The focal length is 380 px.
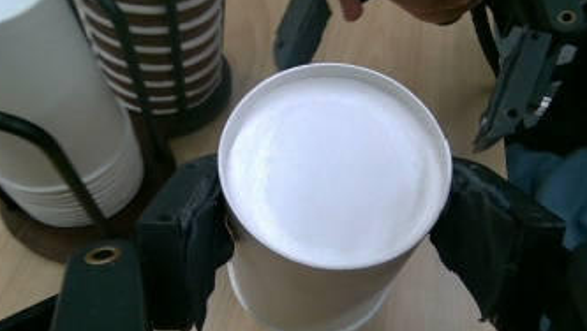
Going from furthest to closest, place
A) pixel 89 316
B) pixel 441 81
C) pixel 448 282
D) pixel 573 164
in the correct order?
pixel 441 81 → pixel 573 164 → pixel 448 282 → pixel 89 316

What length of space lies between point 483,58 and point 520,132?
88 mm

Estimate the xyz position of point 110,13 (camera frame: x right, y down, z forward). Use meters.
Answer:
(-0.081, -0.067, 0.170)

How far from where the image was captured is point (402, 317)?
23.7cm

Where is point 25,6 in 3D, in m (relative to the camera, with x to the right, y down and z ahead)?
(-0.095, -0.057, 0.136)

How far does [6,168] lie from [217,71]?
15.2 centimetres

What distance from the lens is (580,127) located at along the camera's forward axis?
0.330 metres

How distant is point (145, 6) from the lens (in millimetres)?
208

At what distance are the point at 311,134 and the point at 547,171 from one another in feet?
0.985

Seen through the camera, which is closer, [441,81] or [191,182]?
[191,182]

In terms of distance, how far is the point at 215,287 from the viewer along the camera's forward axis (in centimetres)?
23.0

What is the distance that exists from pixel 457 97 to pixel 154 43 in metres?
0.265

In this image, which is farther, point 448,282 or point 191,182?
point 448,282

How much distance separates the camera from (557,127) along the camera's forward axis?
33.8 centimetres

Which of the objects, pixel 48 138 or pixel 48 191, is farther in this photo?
pixel 48 191

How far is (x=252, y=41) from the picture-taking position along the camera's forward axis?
35.5 cm

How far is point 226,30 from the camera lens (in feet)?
1.172

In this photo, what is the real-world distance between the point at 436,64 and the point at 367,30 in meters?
0.075

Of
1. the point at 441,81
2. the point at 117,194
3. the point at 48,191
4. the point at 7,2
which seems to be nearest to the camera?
the point at 7,2

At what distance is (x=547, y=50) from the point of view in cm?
13.9

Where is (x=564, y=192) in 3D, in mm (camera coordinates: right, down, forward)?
(205, 21, 288)

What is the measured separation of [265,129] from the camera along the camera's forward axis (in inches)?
3.41
